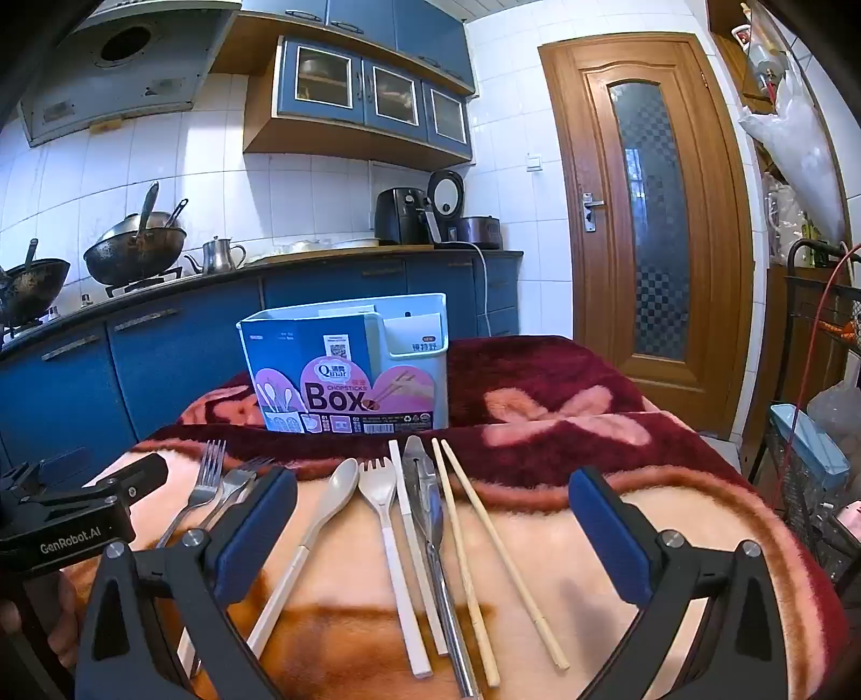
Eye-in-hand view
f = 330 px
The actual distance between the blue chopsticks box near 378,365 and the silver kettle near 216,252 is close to 0.989 m.
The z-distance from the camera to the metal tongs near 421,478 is 0.210 m.
